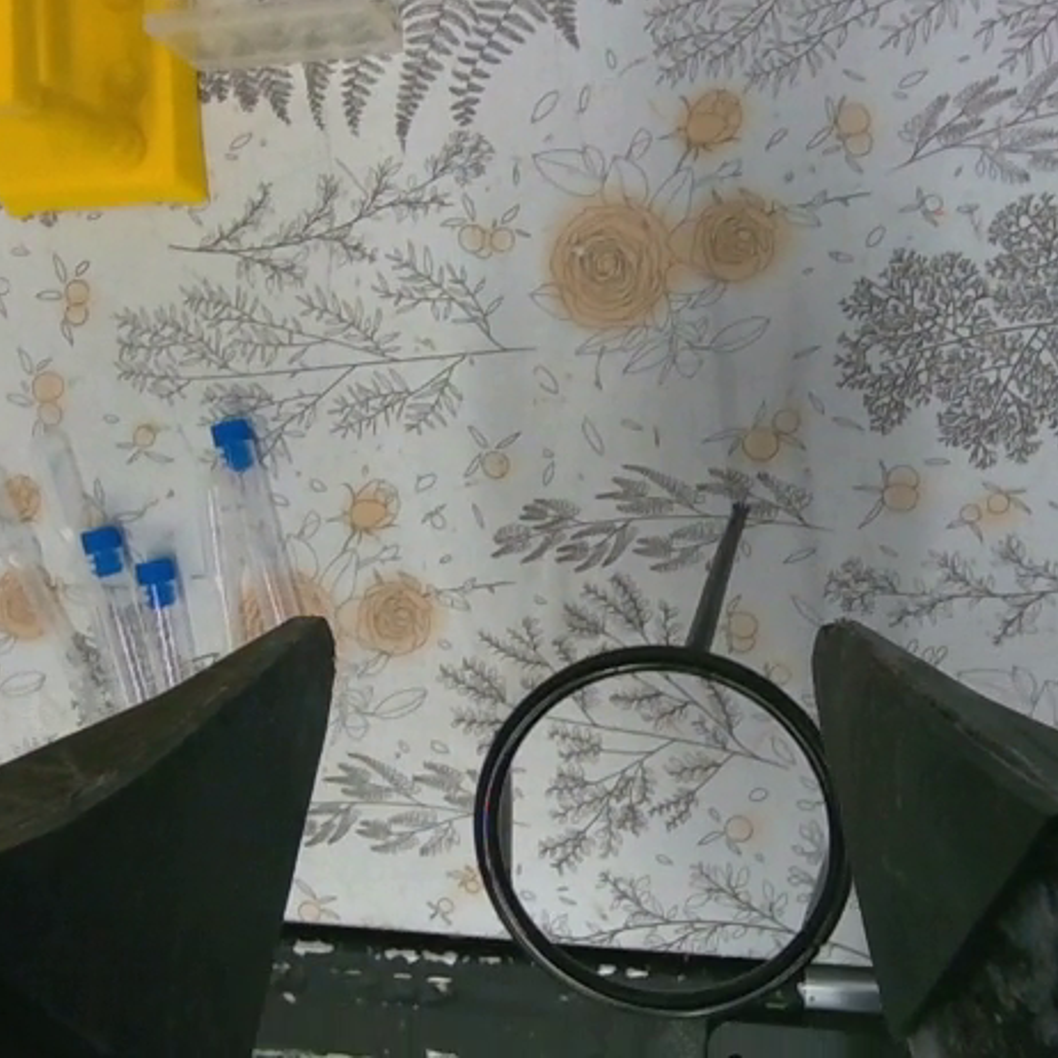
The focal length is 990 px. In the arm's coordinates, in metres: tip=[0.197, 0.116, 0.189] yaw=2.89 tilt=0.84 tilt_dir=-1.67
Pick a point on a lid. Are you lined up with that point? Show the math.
Lid: at (234, 438)
Where the gripper would land, going straight down: (675, 547)
Gap right in the picture ≈ -0.152 m
Gap up in the picture ≈ 0.038 m
Picture right, in the arm's axes = (cos(yaw), sin(yaw)) = (cos(2.89), sin(2.89)) = (-0.969, 0.249)
Picture up, in the arm's axes = (-sin(yaw), cos(yaw)) = (-0.249, -0.969)
Move = gap right · picture right + gap up · picture up = -0.152 · (-0.969, 0.249) + 0.038 · (-0.249, -0.969) = (0.138, -0.075) m
Goal = tip + move = (0.197, 0.116) + (0.138, -0.075) = (0.335, 0.041) m
Length of the move = √(0.138² + (-0.075)²) = 0.157 m
Lined up (within 0.02 m)? 0.157 ≥ 0.02, so no
